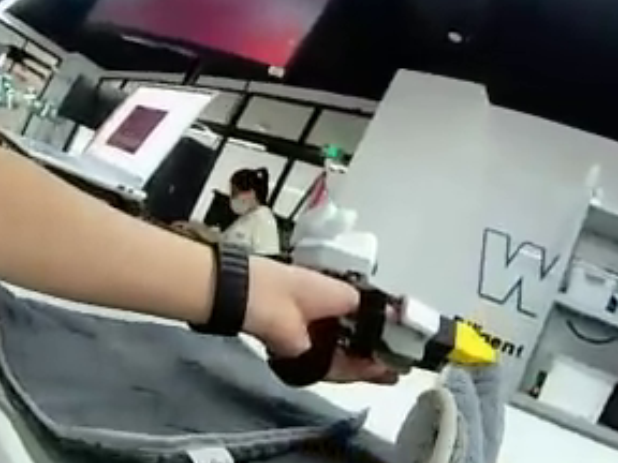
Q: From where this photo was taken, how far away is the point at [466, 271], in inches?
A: 112.3 in
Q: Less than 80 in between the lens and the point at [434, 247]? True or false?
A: False
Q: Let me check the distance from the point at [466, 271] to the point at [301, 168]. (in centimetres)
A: 203.8 cm
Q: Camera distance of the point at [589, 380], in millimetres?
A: 2002 mm
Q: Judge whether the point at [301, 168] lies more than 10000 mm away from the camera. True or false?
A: False
